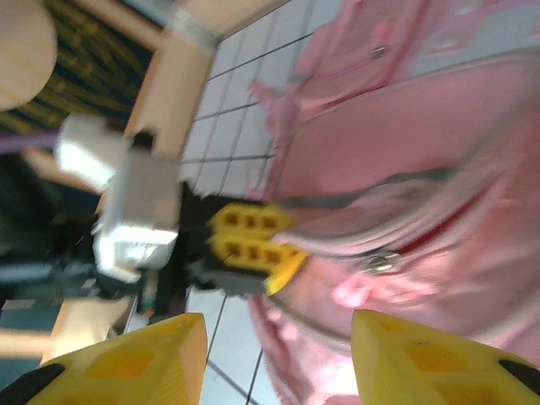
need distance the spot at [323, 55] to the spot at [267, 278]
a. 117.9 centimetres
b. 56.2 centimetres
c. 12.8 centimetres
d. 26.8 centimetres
d
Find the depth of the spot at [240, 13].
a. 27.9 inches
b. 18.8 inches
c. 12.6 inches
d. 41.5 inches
a
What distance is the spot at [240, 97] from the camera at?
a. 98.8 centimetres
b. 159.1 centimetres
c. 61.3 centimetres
c
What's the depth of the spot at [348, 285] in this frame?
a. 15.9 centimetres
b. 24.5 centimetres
a
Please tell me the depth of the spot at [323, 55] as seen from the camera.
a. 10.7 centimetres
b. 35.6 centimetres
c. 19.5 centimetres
b
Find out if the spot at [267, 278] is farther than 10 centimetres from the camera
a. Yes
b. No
a
